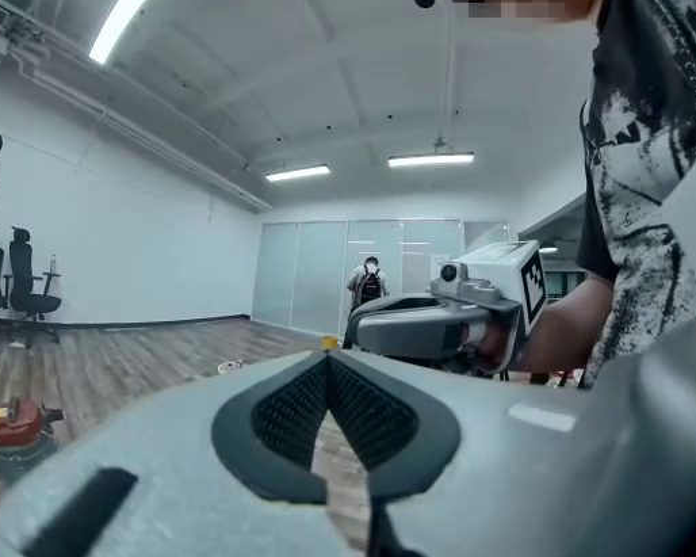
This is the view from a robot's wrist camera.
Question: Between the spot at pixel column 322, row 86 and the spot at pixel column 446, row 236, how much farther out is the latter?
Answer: About 1.42 metres.

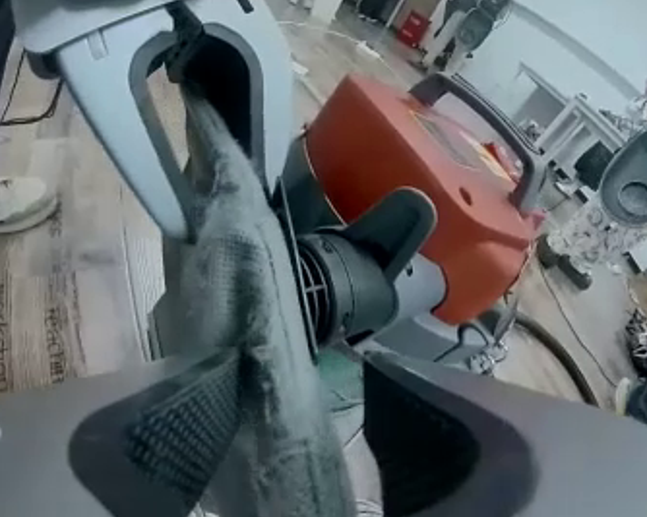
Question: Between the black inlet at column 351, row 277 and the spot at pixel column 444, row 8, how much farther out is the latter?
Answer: About 3.22 metres.

